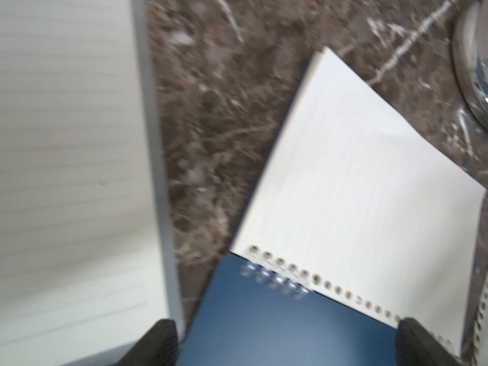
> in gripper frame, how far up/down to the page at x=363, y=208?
Down: 1.1 inches
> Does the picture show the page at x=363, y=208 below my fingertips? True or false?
False
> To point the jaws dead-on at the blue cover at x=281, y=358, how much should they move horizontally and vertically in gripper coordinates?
Left: 0.1 inches, then down: 3.4 inches
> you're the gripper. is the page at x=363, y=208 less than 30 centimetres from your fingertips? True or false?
True
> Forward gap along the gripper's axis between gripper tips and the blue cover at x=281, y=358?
1.7 inches
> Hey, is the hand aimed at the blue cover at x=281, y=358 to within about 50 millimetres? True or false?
False
